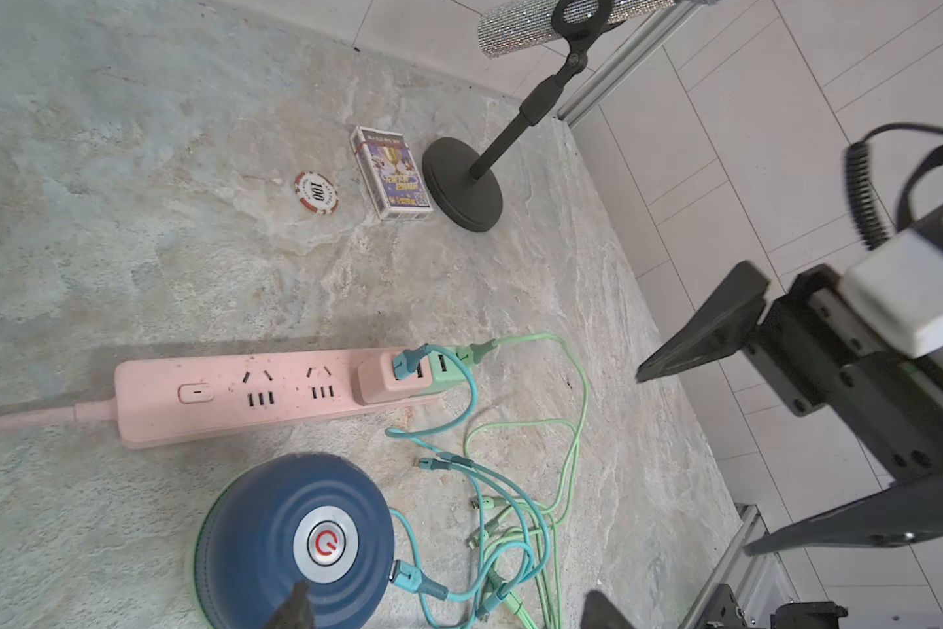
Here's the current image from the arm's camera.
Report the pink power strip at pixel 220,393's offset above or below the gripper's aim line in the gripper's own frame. 1.9 inches down
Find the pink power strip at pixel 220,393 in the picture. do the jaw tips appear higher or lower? lower
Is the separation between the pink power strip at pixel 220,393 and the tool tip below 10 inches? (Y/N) Y
